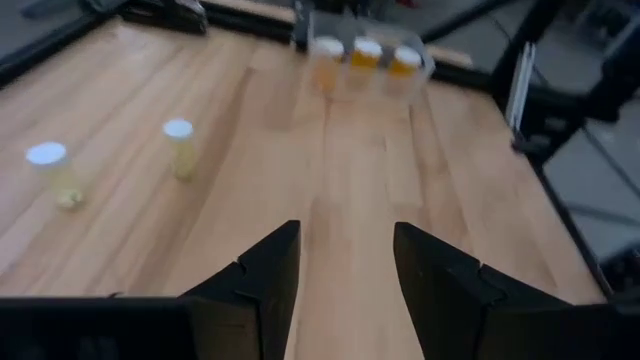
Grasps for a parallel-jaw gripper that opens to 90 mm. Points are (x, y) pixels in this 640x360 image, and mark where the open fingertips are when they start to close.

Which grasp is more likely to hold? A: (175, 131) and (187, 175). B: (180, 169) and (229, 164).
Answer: A

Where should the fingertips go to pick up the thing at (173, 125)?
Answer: [[156, 154], [205, 150]]

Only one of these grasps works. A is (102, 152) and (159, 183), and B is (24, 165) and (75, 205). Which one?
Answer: B

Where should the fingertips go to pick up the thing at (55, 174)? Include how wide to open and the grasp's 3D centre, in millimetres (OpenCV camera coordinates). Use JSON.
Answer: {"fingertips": [[34, 177], [86, 178]], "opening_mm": 38, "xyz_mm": [-225, -5, 276]}

